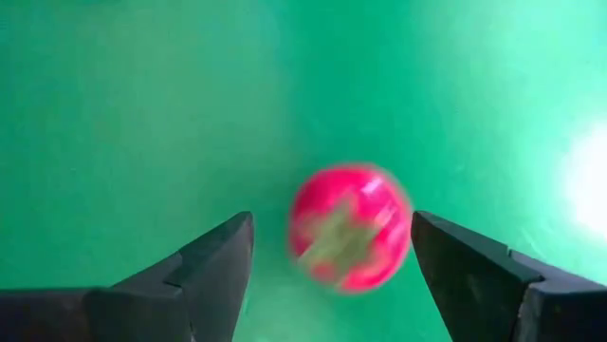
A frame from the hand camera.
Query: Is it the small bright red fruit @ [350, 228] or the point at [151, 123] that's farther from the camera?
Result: the point at [151, 123]
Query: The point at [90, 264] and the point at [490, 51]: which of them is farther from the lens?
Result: the point at [490, 51]
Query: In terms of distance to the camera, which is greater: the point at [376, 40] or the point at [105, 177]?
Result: the point at [376, 40]
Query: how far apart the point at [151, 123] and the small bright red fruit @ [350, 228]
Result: 152mm
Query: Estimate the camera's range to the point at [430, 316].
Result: 218mm
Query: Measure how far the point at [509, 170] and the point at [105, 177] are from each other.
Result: 295mm
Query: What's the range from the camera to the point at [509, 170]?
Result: 239mm
